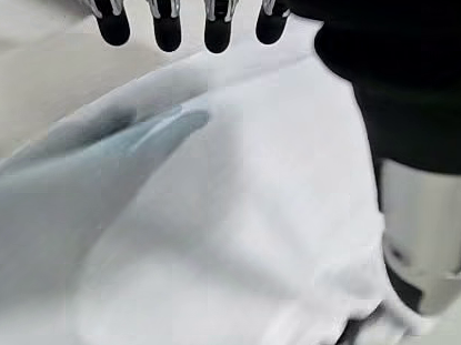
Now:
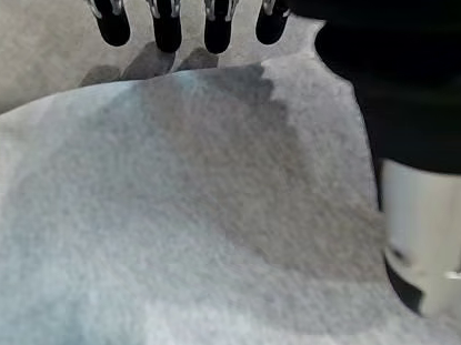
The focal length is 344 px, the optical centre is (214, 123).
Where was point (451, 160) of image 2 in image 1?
on the gripper
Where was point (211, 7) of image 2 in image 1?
on the gripper
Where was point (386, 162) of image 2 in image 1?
on the gripper
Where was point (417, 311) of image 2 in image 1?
on the gripper
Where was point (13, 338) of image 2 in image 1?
out of view
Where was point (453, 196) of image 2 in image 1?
on the gripper
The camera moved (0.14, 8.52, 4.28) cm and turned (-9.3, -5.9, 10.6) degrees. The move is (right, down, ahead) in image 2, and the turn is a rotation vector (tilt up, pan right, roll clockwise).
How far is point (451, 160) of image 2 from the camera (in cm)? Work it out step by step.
Match in image 1: it moves with the camera, so can't triangulate
Depth by eye ≈ 6.4 cm
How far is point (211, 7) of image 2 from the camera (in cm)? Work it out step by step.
Match in image 1: it moves with the camera, so can't triangulate
Depth by eye ≈ 14.8 cm
